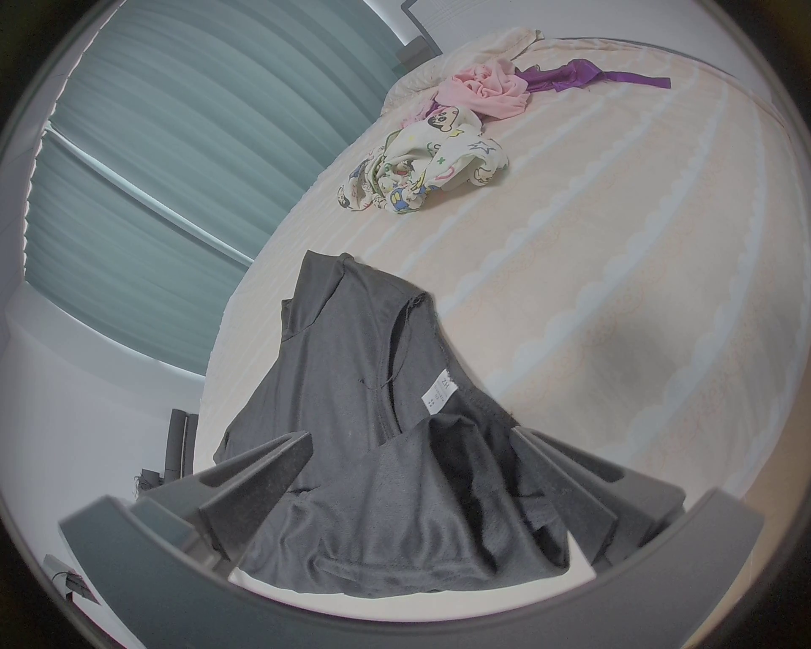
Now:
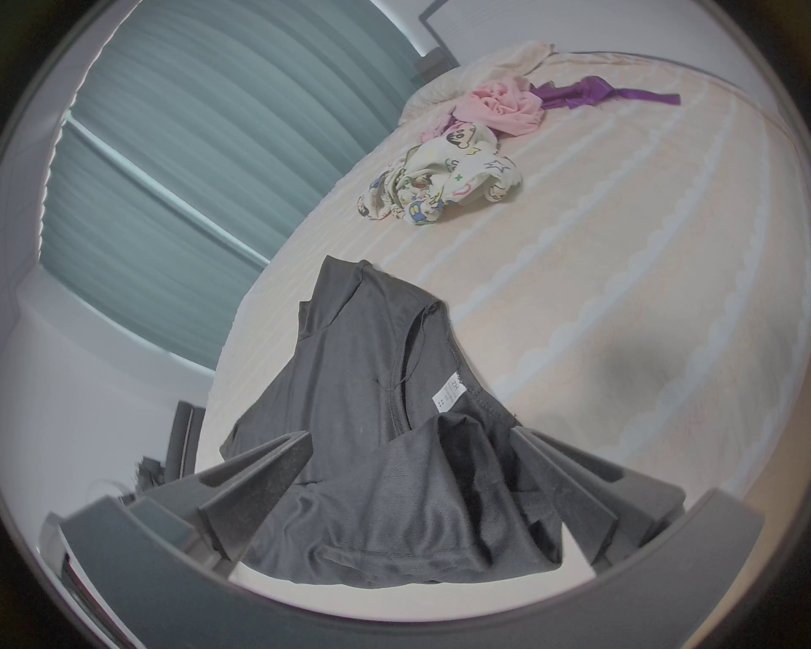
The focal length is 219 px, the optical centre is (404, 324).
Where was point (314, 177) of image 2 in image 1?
[297, 173]
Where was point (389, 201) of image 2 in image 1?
[370, 191]
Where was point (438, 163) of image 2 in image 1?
[419, 148]
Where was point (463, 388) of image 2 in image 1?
[454, 386]
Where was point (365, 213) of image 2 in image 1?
[346, 204]
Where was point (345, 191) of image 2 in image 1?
[327, 184]
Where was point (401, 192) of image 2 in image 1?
[381, 179]
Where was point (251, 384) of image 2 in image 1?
[239, 388]
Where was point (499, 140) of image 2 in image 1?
[484, 123]
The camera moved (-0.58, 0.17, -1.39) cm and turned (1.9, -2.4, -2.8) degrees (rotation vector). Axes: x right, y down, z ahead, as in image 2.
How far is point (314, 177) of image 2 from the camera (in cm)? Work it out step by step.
Same point in image 1: (297, 173)
Lens distortion: too large to triangulate
Depth ≈ 123.0 cm
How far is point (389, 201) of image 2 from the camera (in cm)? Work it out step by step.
Same point in image 1: (370, 191)
Lens distortion: too large to triangulate
Depth ≈ 37.0 cm
